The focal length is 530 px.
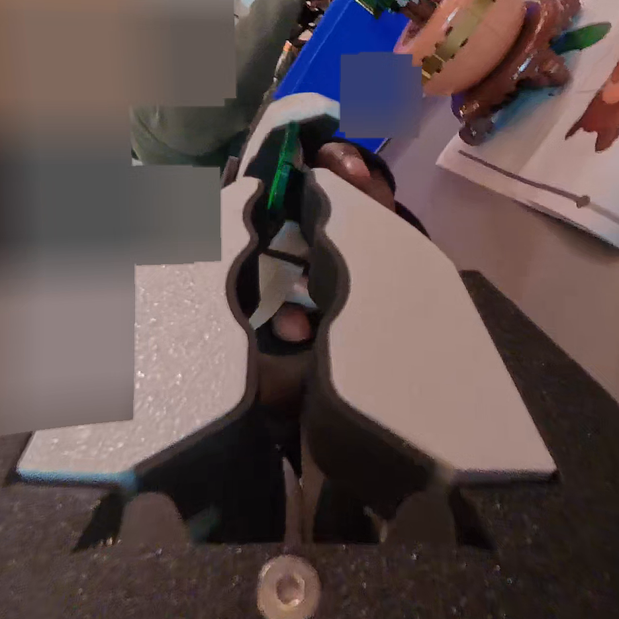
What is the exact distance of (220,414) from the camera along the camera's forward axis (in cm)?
7.3

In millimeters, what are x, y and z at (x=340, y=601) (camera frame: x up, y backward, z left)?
(-26, -54, -3)

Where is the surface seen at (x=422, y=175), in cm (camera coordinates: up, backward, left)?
(9.7, -36.8, -8.0)

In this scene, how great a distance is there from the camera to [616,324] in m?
0.17

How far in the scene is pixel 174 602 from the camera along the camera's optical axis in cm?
5.3

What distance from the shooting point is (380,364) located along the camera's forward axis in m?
0.08

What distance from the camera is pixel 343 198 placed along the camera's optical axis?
0.11 m

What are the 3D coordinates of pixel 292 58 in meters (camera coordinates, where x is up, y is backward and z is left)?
(0.494, -0.975, 0.034)

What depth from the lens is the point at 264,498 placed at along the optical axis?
0.25 metres

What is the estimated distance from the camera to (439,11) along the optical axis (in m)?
0.25

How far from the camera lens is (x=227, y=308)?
3.42 inches

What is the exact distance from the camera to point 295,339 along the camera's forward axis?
0.733 ft
